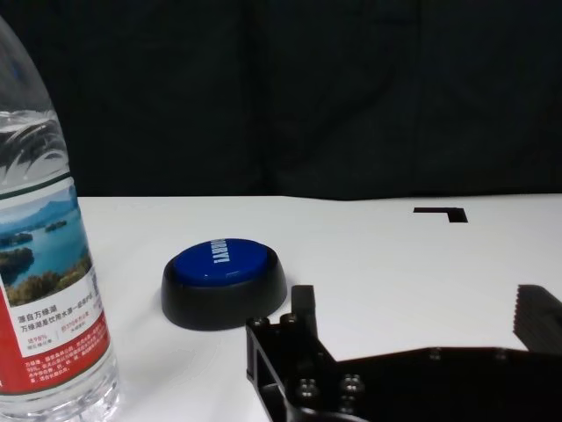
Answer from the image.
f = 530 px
The surface at (256, 28) has a depth from the camera of 0.537m.
Measured point to point, the surface at (453, 86) and the surface at (147, 404) are 0.386m apart.
The z-distance from the camera to the surface at (347, 306) is 0.356m.
Given the surface at (453, 86) and the surface at (147, 404), the farther one from the lens is the surface at (453, 86).
The range from the camera to the surface at (173, 74) is 0.563m.
distance from the surface at (347, 306) to the surface at (173, 74) is roughly 0.336m
